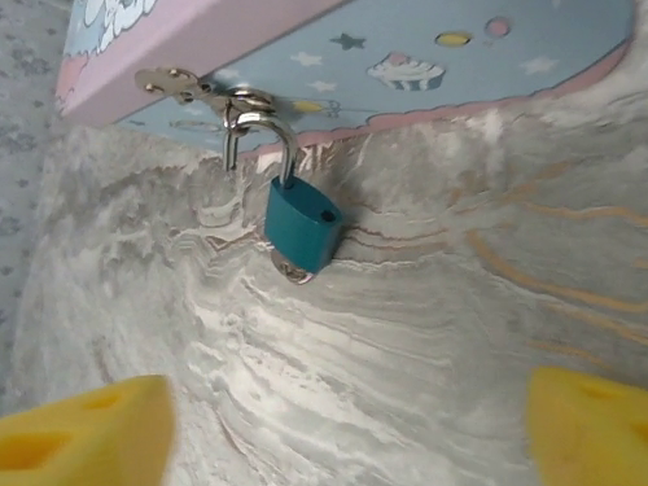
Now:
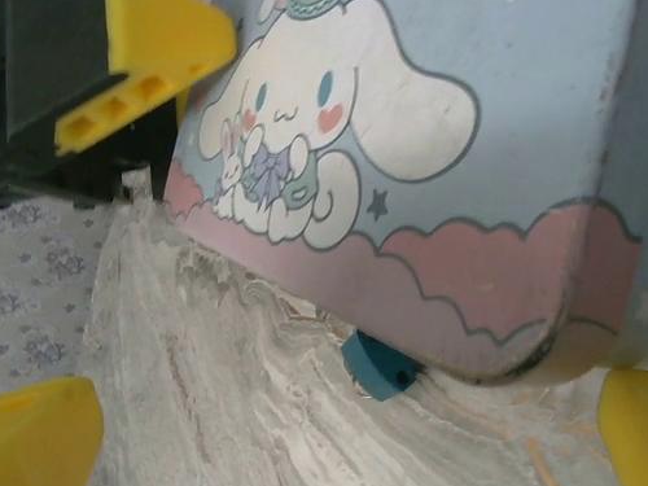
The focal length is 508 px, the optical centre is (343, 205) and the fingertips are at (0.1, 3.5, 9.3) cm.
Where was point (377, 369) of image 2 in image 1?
[300, 212]
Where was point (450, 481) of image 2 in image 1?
[397, 320]
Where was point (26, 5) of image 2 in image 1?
out of view
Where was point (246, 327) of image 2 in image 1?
[174, 284]
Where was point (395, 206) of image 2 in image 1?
out of view
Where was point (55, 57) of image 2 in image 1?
out of view
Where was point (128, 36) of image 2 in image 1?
out of view
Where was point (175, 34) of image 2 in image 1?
out of view
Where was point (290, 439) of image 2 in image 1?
[229, 374]
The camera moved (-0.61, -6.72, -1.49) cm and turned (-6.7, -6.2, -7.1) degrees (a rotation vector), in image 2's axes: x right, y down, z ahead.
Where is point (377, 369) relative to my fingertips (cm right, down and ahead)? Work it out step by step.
In image 1: (300, 212)
Lens distortion: small
Without the rotation = (300, 212) rotated by (6.7, 6.2, 7.1) degrees = (358, 151)
Disparity in y = 151 - 369 = -218 px
Pixels from centre = 151 - 205 = -54 px
Depth = (focal length × move down - pixels from centre × move ahead) / disparity = (508 × (-6.72) - (-54) × (-1.49)) / (-218) = (-3413.76 - 80.46) / (-218) = -3494.22 / (-218) = 16.0 cm
Right of the camera = (x - centre x) × depth / focal length = (377 - 343) × 16.0 / 508 = 1.1 cm
Down from the camera = (y - centre y) × depth / focal length = (369 - 205) × 16.0 / 508 = 5.2 cm
From the fingertips = (right, down, depth) - fingertips = (1.1, 5.2, 16.0) - (0.1, 3.5, 9.3) = (1.0, 1.7, 6.7) cm
If I closed now, would that point be between the fingertips? no
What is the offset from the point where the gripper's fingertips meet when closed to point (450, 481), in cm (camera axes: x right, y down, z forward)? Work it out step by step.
In image 1: (397, 320)
Lens distortion: small
Without the rotation = (397, 320) rotated by (6.7, 6.2, 7.1) degrees = (441, 269)
Disparity in y = 269 - 481 = -212 px
Pixels from centre = 269 - 205 = 64 px
Depth = (focal length × move down - pixels from centre × move ahead) / disparity = (508 × (-6.72) - 64 × (-1.49)) / (-212) = (-3413.76 - (-95.36)) / (-212) = -3318.4 / (-212) = 15.7 cm
Right of the camera = (x - centre x) × depth / focal length = (450 - 343) × 15.7 / 508 = 3.3 cm
Down from the camera = (y - centre y) × depth / focal length = (481 - 205) × 15.7 / 508 = 8.5 cm
From the fingertips = (right, down, depth) - fingertips = (3.3, 8.5, 15.7) - (0.1, 3.5, 9.3) = (3.2, 5.0, 6.4) cm
If I closed now, would that point be between the fingertips? no
